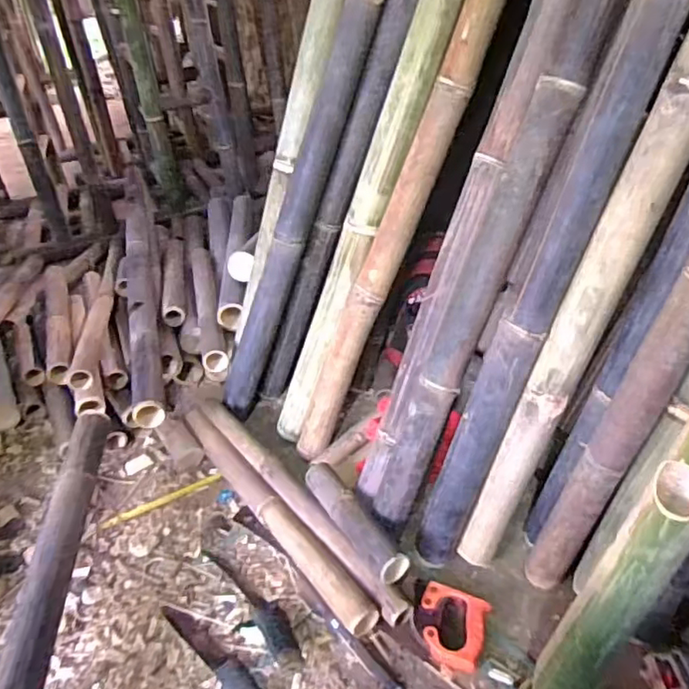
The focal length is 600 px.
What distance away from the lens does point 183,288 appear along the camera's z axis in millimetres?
1646

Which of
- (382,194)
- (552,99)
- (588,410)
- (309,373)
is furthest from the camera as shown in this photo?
(309,373)

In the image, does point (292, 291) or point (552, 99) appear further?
point (292, 291)

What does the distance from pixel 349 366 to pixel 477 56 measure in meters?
0.57

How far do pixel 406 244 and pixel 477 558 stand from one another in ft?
1.82

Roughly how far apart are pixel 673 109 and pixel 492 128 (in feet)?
0.78

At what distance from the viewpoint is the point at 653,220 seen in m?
0.75

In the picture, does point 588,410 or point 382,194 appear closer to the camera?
point 588,410

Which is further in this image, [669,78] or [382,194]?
[382,194]

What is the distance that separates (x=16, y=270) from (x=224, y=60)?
106.6 centimetres

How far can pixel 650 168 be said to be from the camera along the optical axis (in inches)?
28.73

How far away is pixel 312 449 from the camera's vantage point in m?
1.20

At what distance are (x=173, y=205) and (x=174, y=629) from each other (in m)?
1.79

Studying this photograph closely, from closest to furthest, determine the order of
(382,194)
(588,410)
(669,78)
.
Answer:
(669,78) < (588,410) < (382,194)

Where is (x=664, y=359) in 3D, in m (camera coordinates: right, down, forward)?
(0.394, 0.019, 0.731)

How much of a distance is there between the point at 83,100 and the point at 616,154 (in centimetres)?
243.0

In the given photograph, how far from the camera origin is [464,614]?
91.1cm

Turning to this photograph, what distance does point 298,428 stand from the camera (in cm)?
123.1

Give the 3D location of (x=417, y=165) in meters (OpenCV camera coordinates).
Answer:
(0.125, -0.306, 1.020)

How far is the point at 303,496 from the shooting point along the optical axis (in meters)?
1.08

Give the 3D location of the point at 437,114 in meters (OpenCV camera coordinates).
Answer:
(0.155, -0.385, 1.001)

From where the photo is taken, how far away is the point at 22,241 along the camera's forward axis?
2.34m

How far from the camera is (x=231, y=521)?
44.81 inches
